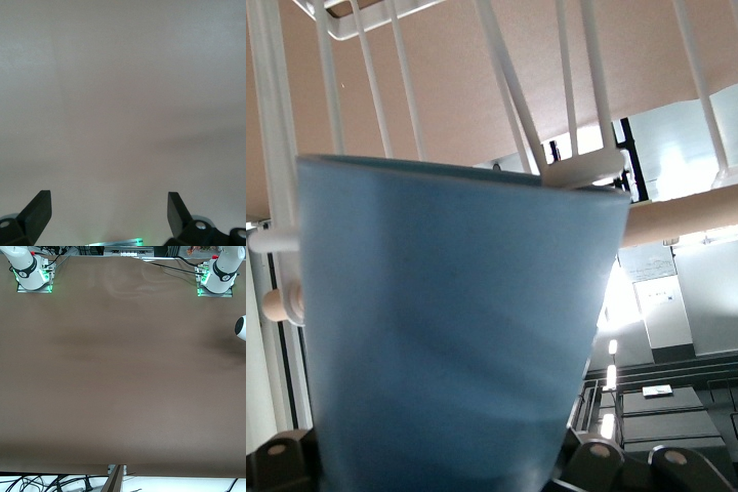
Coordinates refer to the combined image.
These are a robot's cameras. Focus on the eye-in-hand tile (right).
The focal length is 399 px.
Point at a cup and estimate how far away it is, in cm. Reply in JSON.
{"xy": [451, 329], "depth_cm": 7.8}
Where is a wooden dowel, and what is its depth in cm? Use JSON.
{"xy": [718, 210], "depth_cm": 12.4}
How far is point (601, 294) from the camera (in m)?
0.084
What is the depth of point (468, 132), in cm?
45.9
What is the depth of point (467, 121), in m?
0.426
